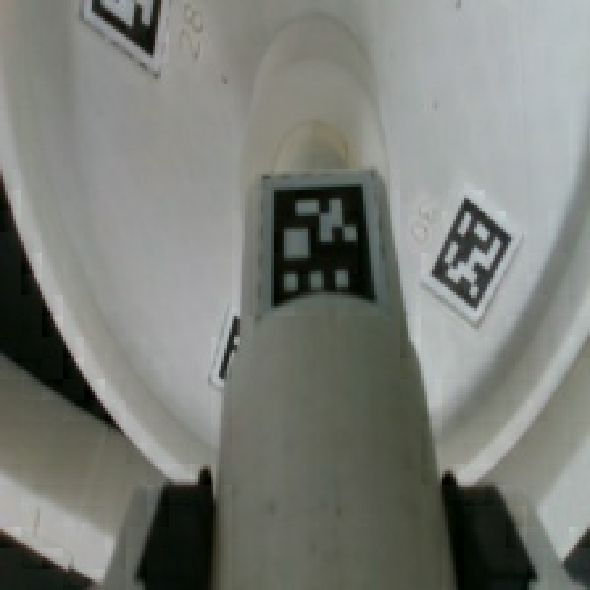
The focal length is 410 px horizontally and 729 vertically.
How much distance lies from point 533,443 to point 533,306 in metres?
0.030

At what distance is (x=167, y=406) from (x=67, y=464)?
0.051m

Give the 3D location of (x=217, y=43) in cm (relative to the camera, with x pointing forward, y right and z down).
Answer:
(13.4, -2.6, -4.5)

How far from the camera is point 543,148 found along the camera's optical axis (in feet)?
0.460

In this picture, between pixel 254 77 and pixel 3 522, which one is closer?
pixel 254 77

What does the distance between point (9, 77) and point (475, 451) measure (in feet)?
0.570

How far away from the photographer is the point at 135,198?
0.148 m

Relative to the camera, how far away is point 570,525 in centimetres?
15.6

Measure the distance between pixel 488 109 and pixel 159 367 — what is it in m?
0.126

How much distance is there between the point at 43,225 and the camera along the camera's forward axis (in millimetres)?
134

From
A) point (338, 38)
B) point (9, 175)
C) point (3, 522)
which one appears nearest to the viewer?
point (338, 38)

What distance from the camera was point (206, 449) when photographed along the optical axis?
6.21 inches

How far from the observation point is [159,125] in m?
0.143

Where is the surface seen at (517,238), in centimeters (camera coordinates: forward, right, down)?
(14.5, 7.6, -1.0)

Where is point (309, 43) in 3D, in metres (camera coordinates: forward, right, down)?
(0.116, 0.003, -0.039)

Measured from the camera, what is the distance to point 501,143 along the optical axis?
141 millimetres

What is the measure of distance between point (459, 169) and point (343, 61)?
0.173ft

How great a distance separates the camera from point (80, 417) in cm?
18.0

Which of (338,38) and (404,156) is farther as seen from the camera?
(404,156)

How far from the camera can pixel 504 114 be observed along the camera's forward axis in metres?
0.138

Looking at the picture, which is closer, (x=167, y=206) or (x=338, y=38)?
(x=338, y=38)

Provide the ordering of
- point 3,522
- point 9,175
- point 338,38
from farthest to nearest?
point 3,522 > point 9,175 > point 338,38

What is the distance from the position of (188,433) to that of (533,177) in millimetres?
134
